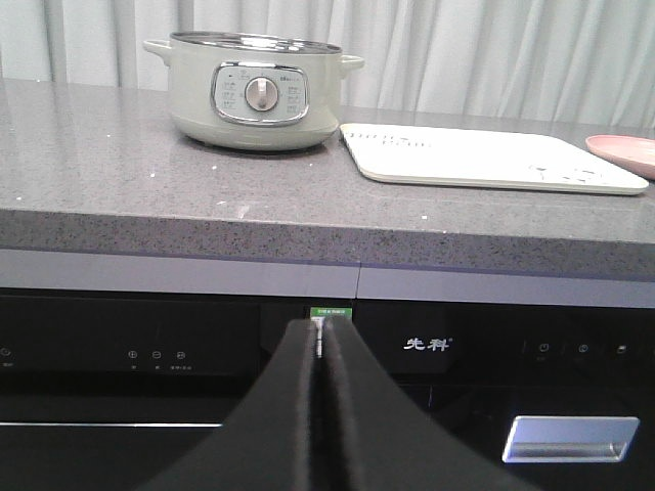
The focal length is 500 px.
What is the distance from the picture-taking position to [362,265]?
1.668 feet

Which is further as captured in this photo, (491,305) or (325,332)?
(491,305)

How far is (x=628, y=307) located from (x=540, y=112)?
678 millimetres

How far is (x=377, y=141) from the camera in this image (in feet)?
2.59

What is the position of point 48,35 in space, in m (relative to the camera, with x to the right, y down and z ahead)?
(-0.527, -0.374, 1.009)

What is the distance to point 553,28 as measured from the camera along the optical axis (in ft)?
3.49

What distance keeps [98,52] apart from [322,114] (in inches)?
23.11

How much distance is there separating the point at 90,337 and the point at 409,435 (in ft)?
1.70

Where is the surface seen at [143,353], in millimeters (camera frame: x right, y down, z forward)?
(-180, 136, 536)

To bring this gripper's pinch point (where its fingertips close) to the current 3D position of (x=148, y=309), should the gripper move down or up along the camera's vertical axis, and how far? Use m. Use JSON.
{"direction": "down", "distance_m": 0.056}

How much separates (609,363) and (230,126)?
53.1cm

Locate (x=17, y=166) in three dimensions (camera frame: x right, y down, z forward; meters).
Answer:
(-0.323, -0.063, 0.556)

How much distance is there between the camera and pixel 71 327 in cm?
51.5

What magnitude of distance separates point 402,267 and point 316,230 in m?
0.10

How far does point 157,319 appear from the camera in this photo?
52.1 centimetres

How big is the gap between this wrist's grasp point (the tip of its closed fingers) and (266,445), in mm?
52

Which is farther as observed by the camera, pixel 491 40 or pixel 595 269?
pixel 491 40

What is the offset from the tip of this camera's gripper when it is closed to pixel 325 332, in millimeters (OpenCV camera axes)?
(2, -7, -14)

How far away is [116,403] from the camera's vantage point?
55.2 centimetres

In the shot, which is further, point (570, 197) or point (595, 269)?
point (570, 197)

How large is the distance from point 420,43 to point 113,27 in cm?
61.7

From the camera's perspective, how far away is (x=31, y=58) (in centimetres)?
101.5

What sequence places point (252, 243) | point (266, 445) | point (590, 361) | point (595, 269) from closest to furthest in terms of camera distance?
point (266, 445) → point (252, 243) → point (595, 269) → point (590, 361)

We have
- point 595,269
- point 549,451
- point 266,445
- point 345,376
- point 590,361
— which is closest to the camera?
point 266,445

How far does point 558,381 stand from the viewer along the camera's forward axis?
23.56 inches

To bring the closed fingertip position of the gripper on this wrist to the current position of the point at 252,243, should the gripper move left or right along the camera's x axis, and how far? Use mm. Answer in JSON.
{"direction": "left", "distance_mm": 61}

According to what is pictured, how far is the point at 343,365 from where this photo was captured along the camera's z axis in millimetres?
92
